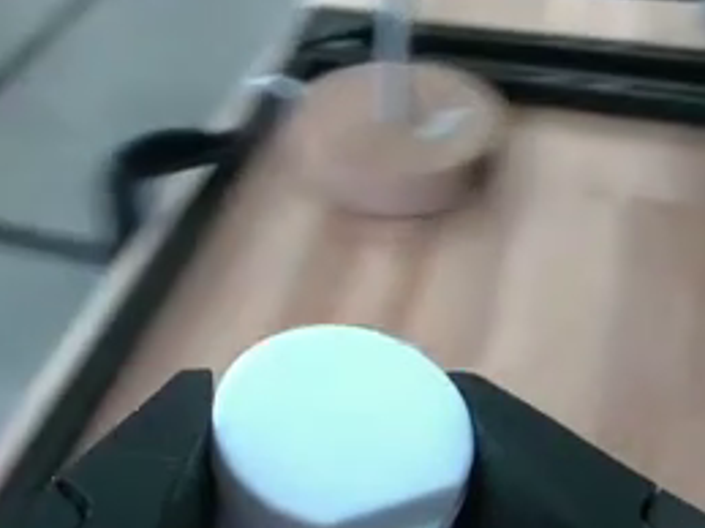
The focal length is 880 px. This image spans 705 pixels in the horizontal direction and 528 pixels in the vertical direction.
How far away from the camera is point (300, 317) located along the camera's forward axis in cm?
50.7

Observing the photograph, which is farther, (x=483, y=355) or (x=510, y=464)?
(x=483, y=355)

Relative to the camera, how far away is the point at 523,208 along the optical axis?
22.66 inches

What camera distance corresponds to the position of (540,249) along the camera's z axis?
547 mm

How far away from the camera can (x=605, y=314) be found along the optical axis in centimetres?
50.7

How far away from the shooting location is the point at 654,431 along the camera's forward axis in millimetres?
448

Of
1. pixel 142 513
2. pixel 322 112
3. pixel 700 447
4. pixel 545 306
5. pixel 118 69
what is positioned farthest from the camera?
pixel 118 69

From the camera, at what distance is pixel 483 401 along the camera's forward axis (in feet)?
0.32

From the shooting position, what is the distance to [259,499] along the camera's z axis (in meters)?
0.08

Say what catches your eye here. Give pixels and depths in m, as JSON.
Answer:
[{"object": "white cap", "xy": [341, 434], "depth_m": 0.089}]

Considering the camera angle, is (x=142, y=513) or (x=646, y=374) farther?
(x=646, y=374)

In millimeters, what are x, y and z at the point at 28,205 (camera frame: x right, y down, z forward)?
(-747, -135, 1962)

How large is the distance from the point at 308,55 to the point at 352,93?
87 mm

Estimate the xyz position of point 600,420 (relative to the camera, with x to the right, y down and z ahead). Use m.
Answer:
(0.121, 0.078, 0.453)

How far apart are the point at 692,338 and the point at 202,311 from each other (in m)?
0.27

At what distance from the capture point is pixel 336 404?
0.301ft

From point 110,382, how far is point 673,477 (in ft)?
0.93

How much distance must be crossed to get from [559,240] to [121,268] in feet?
0.88
